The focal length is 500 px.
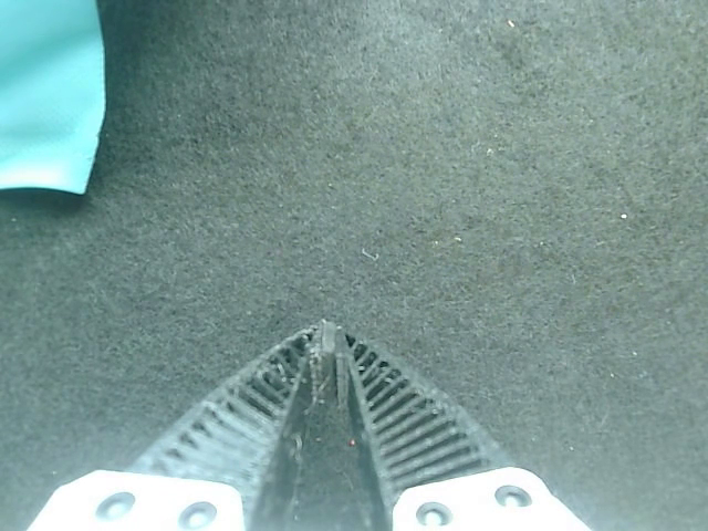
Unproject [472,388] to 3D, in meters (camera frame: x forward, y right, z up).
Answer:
(0.150, 0.037, -0.039)

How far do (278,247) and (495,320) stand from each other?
0.227 ft

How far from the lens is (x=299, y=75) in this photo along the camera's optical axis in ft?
0.51

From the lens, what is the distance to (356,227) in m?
0.15

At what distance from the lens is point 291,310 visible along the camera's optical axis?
153mm

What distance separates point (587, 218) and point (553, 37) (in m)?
0.06

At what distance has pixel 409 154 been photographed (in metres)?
0.15

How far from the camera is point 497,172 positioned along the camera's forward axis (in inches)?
5.92

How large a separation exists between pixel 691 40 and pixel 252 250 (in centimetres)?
15.0

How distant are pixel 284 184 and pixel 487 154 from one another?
62 millimetres

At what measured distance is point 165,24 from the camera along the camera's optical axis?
0.534 ft

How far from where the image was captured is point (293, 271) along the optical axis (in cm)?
15.4

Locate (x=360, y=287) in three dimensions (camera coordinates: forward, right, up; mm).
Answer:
(153, 4, -9)

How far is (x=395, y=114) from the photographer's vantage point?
0.505ft

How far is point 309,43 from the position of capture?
0.514 ft

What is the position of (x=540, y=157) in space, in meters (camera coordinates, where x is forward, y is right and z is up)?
(0.151, 0.058, 0.030)

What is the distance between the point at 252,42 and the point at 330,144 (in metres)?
0.04
